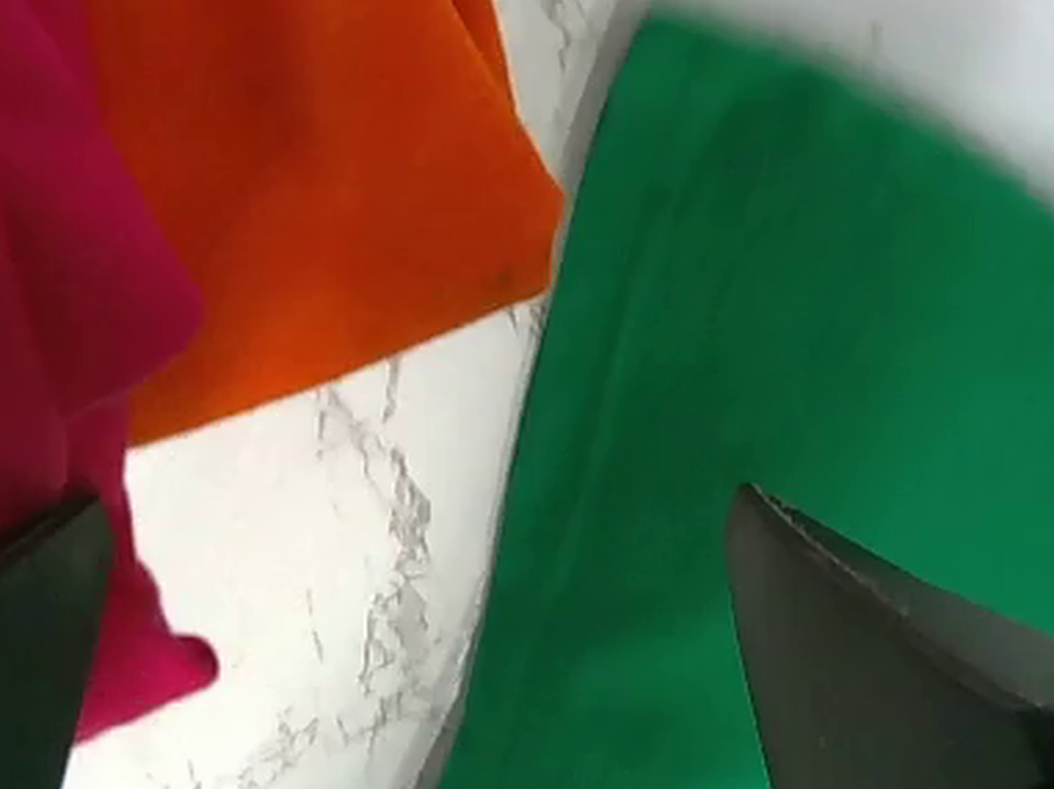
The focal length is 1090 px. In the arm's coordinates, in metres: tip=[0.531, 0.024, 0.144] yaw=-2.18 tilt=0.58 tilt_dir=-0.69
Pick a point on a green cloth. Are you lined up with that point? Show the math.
Green cloth: pixel (815, 304)
Going straight down, the gripper lands at: (392, 303)
Offset right in the picture ≈ 0.104 m
Offset up in the picture ≈ -0.001 m
Picture right, in the arm's axes = (cos(yaw), sin(yaw)) = (cos(-2.18), sin(-2.18)) = (-0.572, -0.820)
Picture up, in the arm's axes = (-sin(yaw), cos(yaw)) = (0.820, -0.572)
Move = offset right × picture right + offset up × picture up = 0.104 × (-0.572, -0.820) + (-0.001) × (0.820, -0.572) = (-0.060, -0.085) m
Goal = tip + move = (0.531, 0.024) + (-0.060, -0.085) = (0.471, -0.061) m
Distance to move = √((-0.060)² + (-0.085)²) = 0.104 m
Lined up (within 0.02 m)? 0.104 ≥ 0.02, so no
